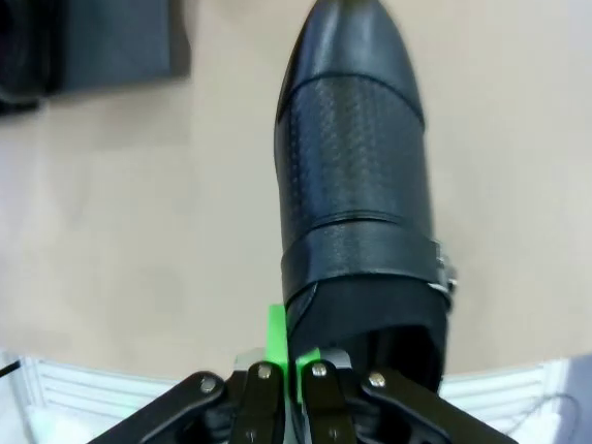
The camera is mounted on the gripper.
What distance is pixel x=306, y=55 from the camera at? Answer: approx. 17.4 cm
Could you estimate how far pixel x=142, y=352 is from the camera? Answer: approx. 41.8 cm
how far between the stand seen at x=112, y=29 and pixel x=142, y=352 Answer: approx. 37.6 cm
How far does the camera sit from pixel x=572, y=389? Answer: approx. 64.4 cm
